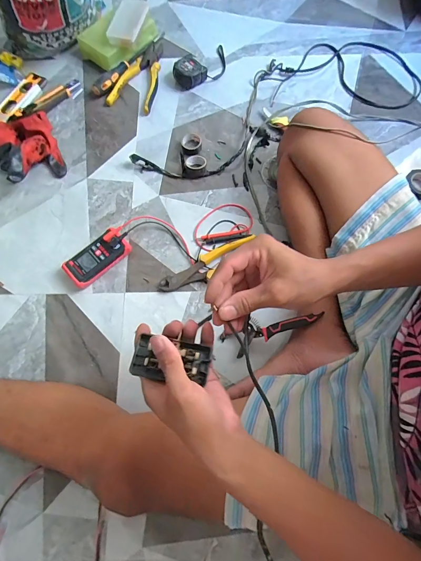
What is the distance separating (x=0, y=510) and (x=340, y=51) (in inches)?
45.41

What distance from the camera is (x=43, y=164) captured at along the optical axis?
2.059 ft

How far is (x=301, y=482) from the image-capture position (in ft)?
0.895

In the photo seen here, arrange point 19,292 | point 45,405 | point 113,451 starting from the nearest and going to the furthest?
point 113,451
point 45,405
point 19,292

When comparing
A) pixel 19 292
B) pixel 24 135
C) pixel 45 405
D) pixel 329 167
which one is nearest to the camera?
pixel 45 405

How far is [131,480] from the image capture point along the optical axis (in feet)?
1.183

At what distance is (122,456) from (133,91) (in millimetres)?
734

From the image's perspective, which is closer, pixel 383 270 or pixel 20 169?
pixel 383 270

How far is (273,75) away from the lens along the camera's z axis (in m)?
0.702

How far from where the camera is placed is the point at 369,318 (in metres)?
0.424

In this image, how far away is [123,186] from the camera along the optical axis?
622 millimetres

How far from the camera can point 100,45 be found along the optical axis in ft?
2.163

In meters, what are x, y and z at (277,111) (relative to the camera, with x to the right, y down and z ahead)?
(0.149, -0.376, 0.660)

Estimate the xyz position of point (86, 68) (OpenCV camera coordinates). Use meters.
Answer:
(-0.301, -0.515, 0.722)

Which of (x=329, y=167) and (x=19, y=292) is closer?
(x=329, y=167)

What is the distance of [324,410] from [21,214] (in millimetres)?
653

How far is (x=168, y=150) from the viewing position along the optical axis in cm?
63.6

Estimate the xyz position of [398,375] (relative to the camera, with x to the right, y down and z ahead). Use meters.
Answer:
(0.223, 0.113, 0.352)

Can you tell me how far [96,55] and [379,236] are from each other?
0.728 metres

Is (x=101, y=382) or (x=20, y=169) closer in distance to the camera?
(x=101, y=382)

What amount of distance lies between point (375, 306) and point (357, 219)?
0.135 m

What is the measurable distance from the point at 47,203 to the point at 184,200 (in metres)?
0.284

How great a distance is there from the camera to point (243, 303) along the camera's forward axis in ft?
0.927
